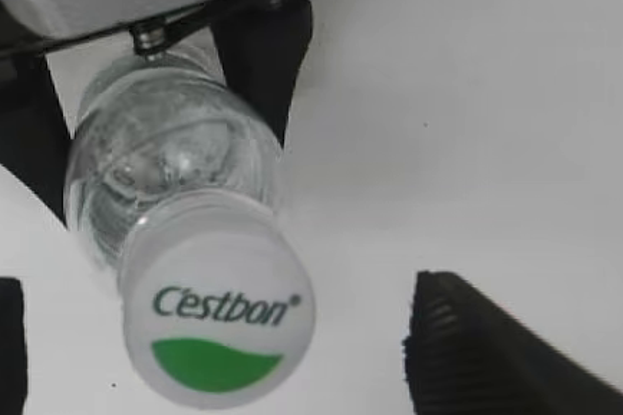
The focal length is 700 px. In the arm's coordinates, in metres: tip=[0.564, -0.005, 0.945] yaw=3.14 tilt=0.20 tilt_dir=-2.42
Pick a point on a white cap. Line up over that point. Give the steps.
White cap: pixel (216, 318)
Where the gripper would land: (223, 329)
Offset right in the picture ≈ -0.002 m
Offset up in the picture ≈ 0.007 m
Picture right, in the arm's axes = (cos(yaw), sin(yaw)) = (cos(3.14), sin(3.14)) = (-1.000, 0.002)
Picture up, in the arm's axes = (-sin(yaw), cos(yaw)) = (-0.002, -1.000)
Move = offset right × picture right + offset up × picture up = -0.002 × (-1.000, 0.002) + 0.007 × (-0.002, -1.000) = (0.002, -0.007) m
Target = tip + move = (0.564, -0.005) + (0.002, -0.007) = (0.566, -0.012) m
Length of the move = √(0.002² + (-0.007)²) = 0.007 m
Already lined up (within 0.02 m)? 0.007 < 0.02, so yes
